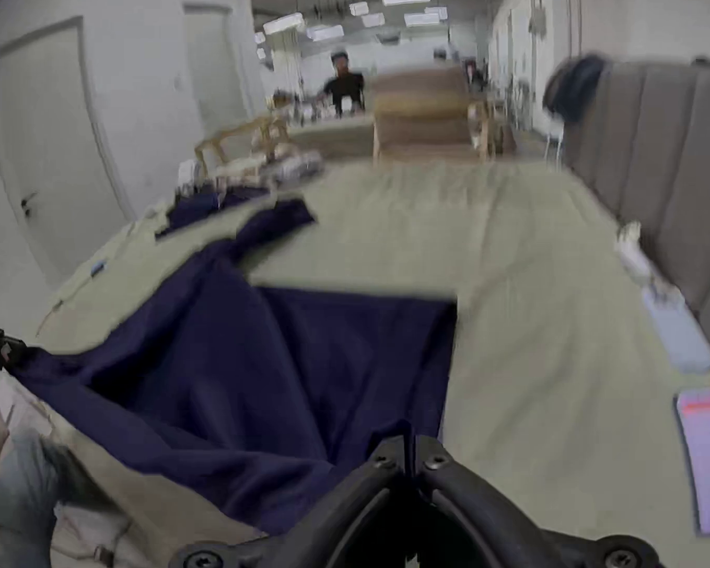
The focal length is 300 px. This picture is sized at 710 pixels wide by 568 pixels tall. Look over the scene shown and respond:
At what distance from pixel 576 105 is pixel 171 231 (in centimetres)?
123.7

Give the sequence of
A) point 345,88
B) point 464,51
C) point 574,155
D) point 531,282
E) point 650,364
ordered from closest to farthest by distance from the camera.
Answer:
point 650,364
point 531,282
point 574,155
point 345,88
point 464,51

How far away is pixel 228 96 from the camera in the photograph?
306.3 centimetres

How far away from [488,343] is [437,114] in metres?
1.085

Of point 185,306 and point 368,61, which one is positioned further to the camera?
point 368,61

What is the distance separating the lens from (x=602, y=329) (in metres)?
0.271

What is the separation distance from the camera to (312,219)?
646 mm

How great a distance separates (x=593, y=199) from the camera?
542mm

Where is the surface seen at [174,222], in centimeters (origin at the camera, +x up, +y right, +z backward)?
(20.5, -59.1, -85.5)

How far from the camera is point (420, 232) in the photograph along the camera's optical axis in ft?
1.713

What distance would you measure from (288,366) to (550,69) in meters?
3.737

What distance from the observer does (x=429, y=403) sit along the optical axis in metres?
0.261

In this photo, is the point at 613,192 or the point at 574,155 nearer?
the point at 613,192

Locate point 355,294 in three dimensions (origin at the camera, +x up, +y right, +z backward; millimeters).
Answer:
(-15, 1, -399)

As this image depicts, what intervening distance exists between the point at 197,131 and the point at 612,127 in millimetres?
3430

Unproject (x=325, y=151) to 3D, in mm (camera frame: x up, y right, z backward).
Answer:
(1009, -255, -2150)

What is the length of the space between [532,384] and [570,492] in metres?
0.116

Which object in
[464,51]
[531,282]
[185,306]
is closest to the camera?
[531,282]

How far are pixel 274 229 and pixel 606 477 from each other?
0.643m

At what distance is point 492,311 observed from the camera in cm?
33.8

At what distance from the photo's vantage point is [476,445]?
0.713 ft

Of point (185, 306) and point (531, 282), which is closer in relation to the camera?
point (531, 282)

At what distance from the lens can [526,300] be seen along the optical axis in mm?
339
